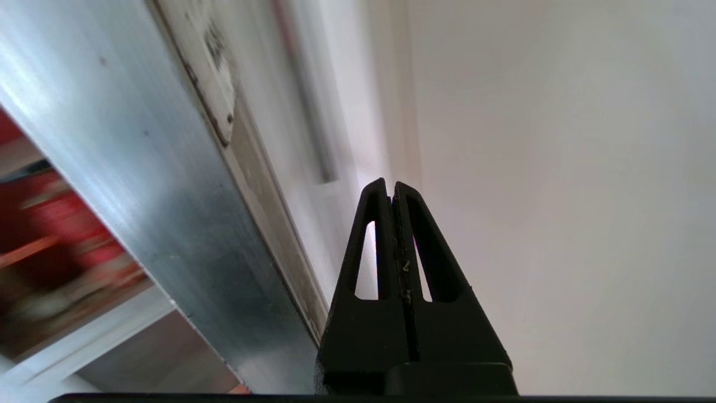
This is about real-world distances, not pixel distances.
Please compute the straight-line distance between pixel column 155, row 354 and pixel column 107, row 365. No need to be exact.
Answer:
roughly 76 millimeters
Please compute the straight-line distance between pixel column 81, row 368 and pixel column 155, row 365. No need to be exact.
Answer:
roughly 119 millimeters
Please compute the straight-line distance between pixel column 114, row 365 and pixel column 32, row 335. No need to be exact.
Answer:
roughly 131 millimeters
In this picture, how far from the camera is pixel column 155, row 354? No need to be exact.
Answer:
roughly 681 millimeters
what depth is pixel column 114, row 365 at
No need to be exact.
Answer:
roughly 638 millimeters
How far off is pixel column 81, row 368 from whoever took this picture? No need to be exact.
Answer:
roughly 605 millimeters
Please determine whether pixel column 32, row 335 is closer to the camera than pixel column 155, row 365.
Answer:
yep
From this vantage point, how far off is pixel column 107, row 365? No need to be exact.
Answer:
roughly 630 millimeters
